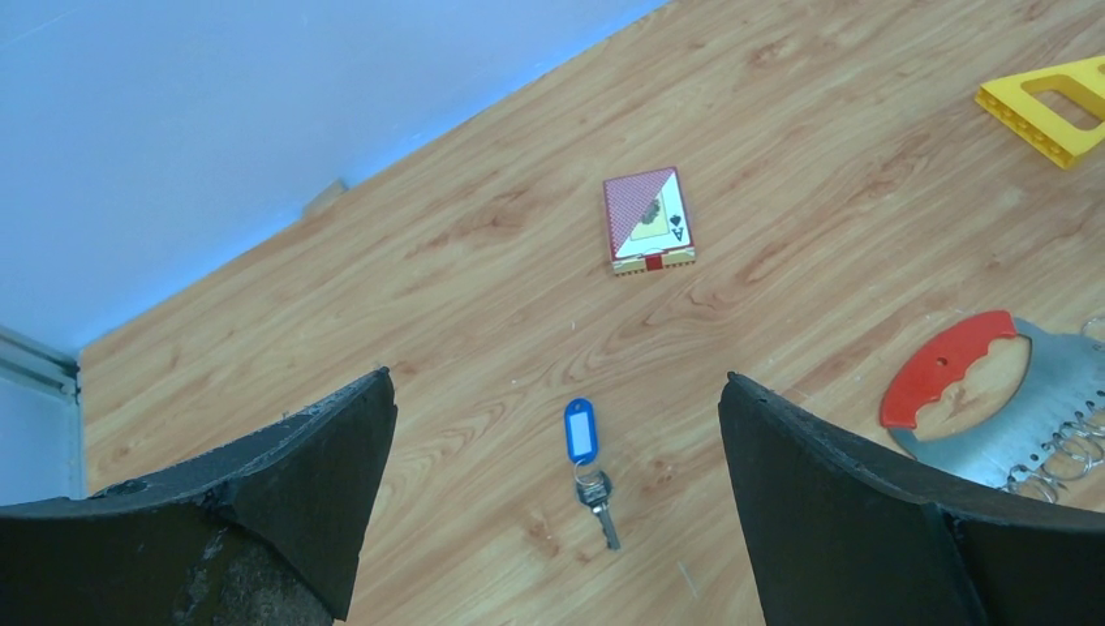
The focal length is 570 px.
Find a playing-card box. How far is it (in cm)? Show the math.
Pixel: (646, 209)
Endpoints: (607, 229), (686, 214)
Size in the image = sqrt((686 - 607)^2 + (229 - 214)^2) = 80 px
Actual size ≈ 6.4 cm
Depth = focal length * actual size / size in the image = 570 * 6.4 / 80 = 45.6 cm
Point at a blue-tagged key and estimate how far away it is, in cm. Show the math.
Pixel: (581, 429)
Endpoints: (578, 398), (584, 463)
Size in the image = sqrt((584 - 578)^2 + (463 - 398)^2) = 65 px
Actual size ≈ 4.7 cm
Depth = focal length * actual size / size in the image = 570 * 4.7 / 65 = 41.2 cm
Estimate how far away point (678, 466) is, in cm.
37.8
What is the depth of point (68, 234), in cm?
51.0
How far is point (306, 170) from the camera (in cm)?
58.0
